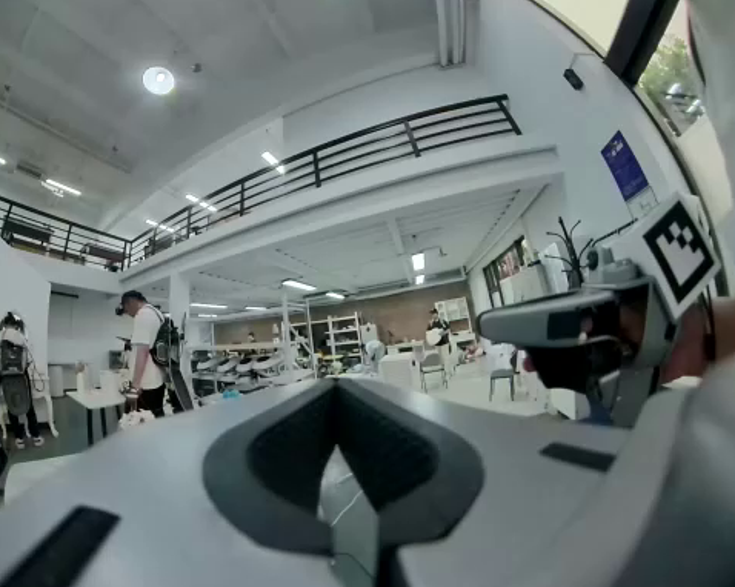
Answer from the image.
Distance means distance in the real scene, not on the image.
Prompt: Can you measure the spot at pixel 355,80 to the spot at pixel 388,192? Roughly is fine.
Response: 2.4 meters

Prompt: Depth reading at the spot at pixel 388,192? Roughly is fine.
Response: 2.3 meters

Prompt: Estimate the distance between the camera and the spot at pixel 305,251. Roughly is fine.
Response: 3.7 meters

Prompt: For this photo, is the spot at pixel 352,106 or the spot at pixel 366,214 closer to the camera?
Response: The spot at pixel 366,214

